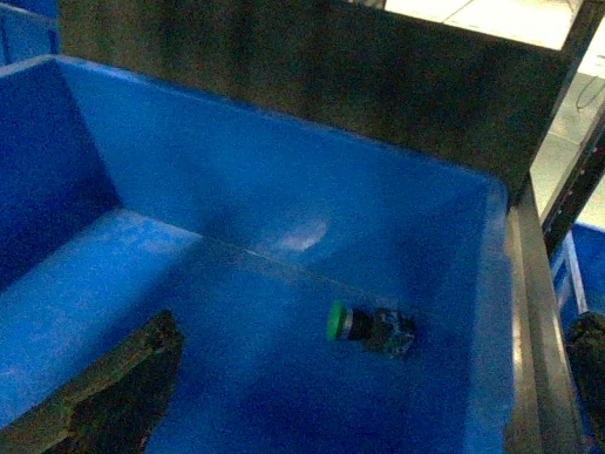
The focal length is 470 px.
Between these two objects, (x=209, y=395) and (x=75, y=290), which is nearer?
(x=209, y=395)

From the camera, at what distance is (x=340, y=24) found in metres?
0.38

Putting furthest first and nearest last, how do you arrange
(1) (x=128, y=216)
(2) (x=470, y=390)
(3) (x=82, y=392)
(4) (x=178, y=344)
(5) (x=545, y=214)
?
(5) (x=545, y=214) > (1) (x=128, y=216) > (2) (x=470, y=390) > (4) (x=178, y=344) > (3) (x=82, y=392)

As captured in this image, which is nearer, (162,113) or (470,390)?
(470,390)

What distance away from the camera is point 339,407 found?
388mm

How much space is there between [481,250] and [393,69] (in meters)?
0.17

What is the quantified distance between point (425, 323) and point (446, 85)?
21.7 cm

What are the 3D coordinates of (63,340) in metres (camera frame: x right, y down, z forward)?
(-0.205, 0.098, 0.417)

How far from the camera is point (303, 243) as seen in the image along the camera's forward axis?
0.49 meters

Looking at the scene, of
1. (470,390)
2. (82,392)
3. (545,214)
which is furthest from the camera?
(545,214)

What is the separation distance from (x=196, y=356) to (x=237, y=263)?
121mm

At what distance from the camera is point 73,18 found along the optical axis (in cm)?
47.7

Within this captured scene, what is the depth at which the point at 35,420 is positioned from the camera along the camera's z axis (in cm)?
7.1

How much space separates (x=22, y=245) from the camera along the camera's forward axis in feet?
1.64

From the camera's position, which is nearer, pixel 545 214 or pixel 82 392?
pixel 82 392

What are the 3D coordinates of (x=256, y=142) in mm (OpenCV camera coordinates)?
(-43, -80, 443)

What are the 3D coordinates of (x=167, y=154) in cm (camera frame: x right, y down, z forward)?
(-13.9, -7.5, 49.2)

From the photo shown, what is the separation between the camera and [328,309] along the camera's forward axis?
18.48 inches

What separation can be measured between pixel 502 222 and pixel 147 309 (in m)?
0.33

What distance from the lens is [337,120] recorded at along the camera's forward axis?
42.3 cm

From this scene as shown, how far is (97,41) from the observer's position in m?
0.48

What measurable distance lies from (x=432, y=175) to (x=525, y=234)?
35.9 cm

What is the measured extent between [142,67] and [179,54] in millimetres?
49
